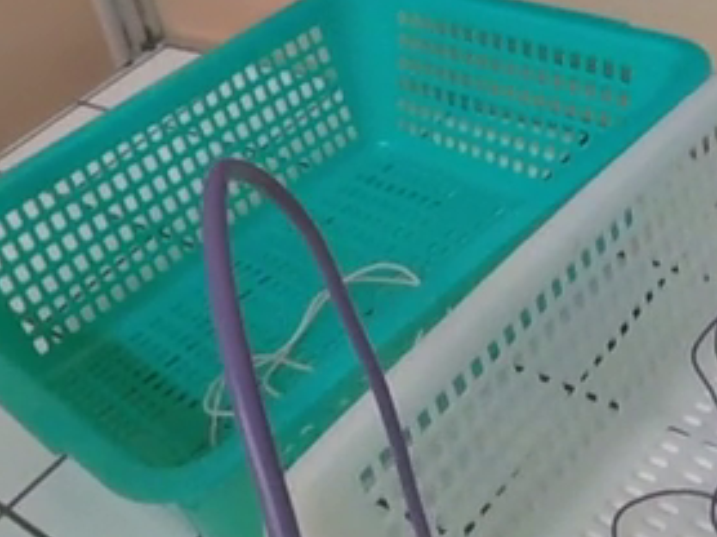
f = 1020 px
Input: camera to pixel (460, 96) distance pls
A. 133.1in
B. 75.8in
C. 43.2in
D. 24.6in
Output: D
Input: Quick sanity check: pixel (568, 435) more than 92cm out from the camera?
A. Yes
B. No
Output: B
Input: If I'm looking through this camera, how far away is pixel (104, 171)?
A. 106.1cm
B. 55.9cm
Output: B
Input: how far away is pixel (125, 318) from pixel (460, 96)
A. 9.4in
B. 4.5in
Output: A
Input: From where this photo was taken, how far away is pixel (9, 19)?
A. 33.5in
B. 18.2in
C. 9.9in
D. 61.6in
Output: A
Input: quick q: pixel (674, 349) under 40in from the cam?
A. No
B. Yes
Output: B
